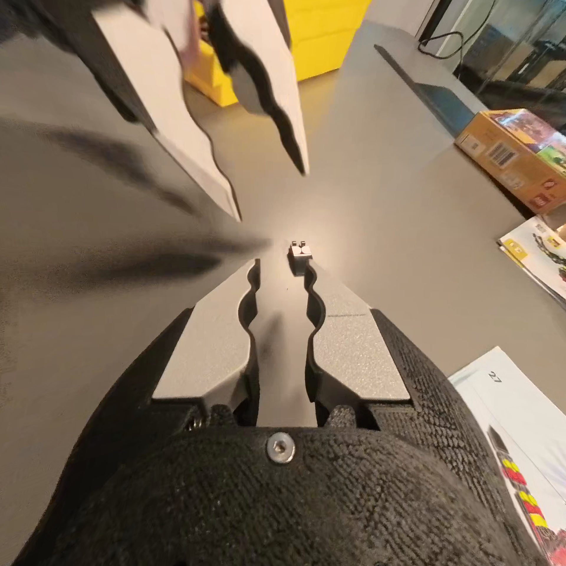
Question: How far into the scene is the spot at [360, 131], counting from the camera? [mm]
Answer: 319 millimetres

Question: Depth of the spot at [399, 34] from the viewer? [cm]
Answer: 57.4 centimetres

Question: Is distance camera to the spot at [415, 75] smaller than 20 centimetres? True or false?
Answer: False

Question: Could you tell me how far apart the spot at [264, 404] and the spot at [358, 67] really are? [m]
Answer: 0.552 metres

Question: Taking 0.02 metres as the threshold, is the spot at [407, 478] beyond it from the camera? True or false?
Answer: True

